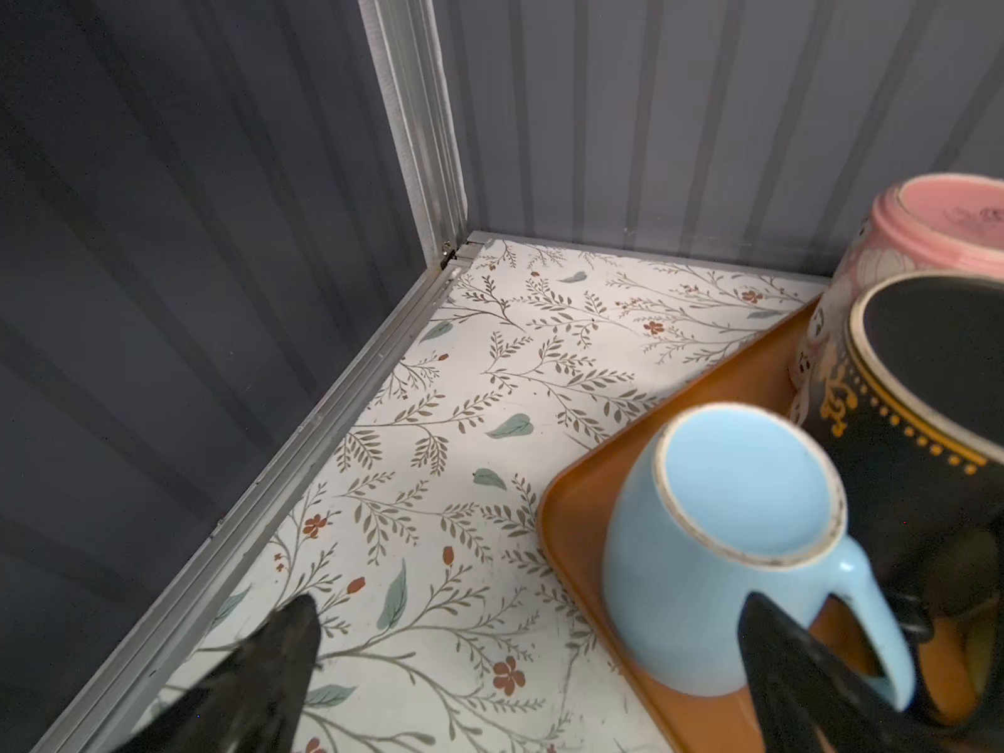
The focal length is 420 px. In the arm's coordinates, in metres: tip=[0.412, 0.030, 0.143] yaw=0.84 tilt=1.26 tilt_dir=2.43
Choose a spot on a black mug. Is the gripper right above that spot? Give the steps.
Black mug: pixel (964, 398)
Spot straight below the gripper: (547, 727)
Offset right in the picture ≈ 0.148 m
Offset up in the picture ≈ 0.063 m
Picture right, in the arm's axes = (cos(yaw), sin(yaw)) = (cos(0.84), sin(0.84)) = (0.667, 0.745)
Picture up, in the arm's axes = (-sin(yaw), cos(yaw)) = (-0.745, 0.667)
Move = offset right × picture right + offset up × picture up = 0.148 × (0.667, 0.745) + 0.063 × (-0.745, 0.667) = (0.052, 0.152) m
Target = tip + move = (0.412, 0.030) + (0.052, 0.152) = (0.464, 0.182) m
Length of the move = √(0.052² + 0.152²) = 0.161 m
Lined up (within 0.02 m)? 0.161 ≥ 0.02, so no
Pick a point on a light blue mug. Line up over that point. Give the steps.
Light blue mug: pixel (730, 508)
Spot straight below the gripper: (547, 727)
Offset right in the picture ≈ 0.064 m
Offset up in the picture ≈ 0.035 m
Picture right, in the arm's axes = (cos(yaw), sin(yaw)) = (cos(0.84), sin(0.84)) = (0.667, 0.745)
Picture up, in the arm's axes = (-sin(yaw), cos(yaw)) = (-0.745, 0.667)
Move = offset right × picture right + offset up × picture up = 0.064 × (0.667, 0.745) + 0.035 × (-0.745, 0.667) = (0.017, 0.071) m
Target = tip + move = (0.412, 0.030) + (0.017, 0.071) = (0.429, 0.101) m
Length of the move = √(0.017² + 0.071²) = 0.073 m
Lined up before moving (within 0.02 m)? 0.073 ≥ 0.02, so no
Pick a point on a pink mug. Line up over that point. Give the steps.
Pink mug: pixel (947, 221)
Spot straight below the gripper: (547, 727)
Offset right in the picture ≈ 0.207 m
Offset up in the picture ≈ 0.161 m
Picture right, in the arm's axes = (cos(yaw), sin(yaw)) = (cos(0.84), sin(0.84)) = (0.667, 0.745)
Picture up, in the arm's axes = (-sin(yaw), cos(yaw)) = (-0.745, 0.667)
Move = offset right × picture right + offset up × picture up = 0.207 × (0.667, 0.745) + 0.161 × (-0.745, 0.667) = (0.018, 0.262) m
Target = tip + move = (0.412, 0.030) + (0.018, 0.262) = (0.430, 0.292) m
Length of the move = √(0.018² + 0.262²) = 0.263 m
Lined up before moving (within 0.02 m)? 0.263 ≥ 0.02, so no
